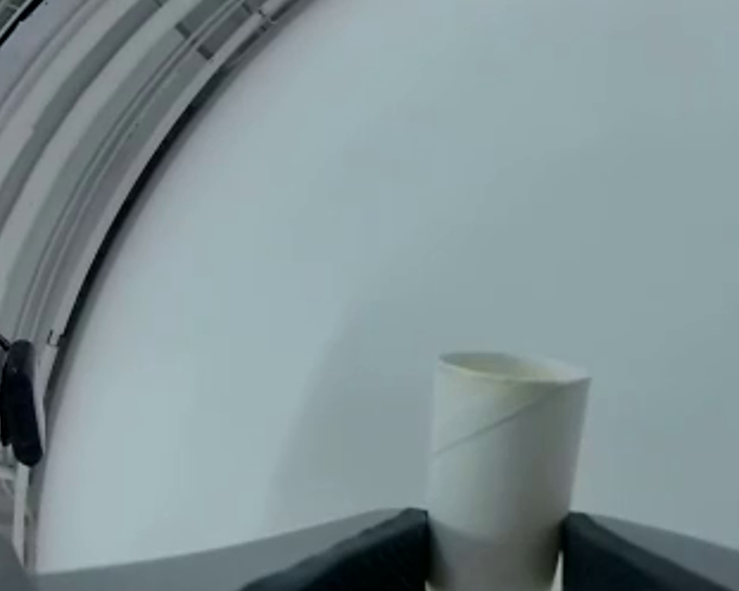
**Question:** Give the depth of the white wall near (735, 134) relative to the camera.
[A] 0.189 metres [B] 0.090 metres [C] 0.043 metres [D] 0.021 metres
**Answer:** A

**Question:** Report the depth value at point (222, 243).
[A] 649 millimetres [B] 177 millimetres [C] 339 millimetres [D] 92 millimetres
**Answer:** A

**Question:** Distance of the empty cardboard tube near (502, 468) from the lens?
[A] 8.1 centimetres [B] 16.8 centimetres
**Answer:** A

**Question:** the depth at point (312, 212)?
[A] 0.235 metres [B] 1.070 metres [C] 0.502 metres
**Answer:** C

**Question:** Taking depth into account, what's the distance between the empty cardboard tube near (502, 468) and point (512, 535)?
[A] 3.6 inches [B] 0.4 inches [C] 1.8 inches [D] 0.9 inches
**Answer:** D

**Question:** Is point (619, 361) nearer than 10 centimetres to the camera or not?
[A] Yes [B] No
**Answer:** B

